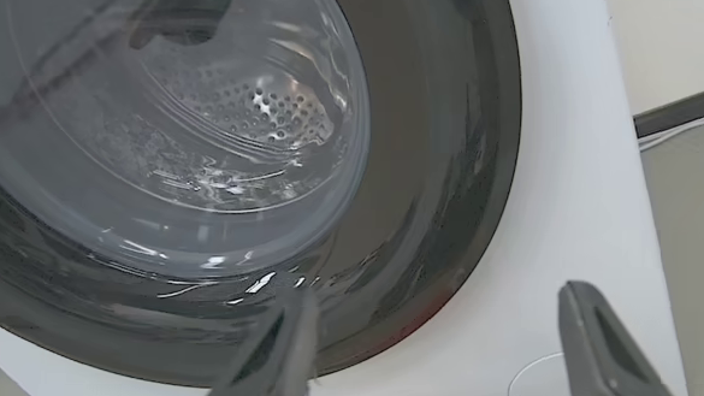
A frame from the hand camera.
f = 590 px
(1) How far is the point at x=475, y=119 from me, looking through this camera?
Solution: 35.3 cm.
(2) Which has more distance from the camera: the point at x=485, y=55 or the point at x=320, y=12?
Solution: The point at x=320, y=12.
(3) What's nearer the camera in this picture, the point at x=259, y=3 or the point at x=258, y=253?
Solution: The point at x=259, y=3.
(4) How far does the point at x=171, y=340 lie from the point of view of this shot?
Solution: 49.6 cm.
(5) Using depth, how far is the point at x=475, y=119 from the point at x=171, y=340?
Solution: 30.7 cm.
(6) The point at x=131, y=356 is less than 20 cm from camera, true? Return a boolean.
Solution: False
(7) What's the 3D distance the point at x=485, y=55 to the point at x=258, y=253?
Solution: 24.3 cm.
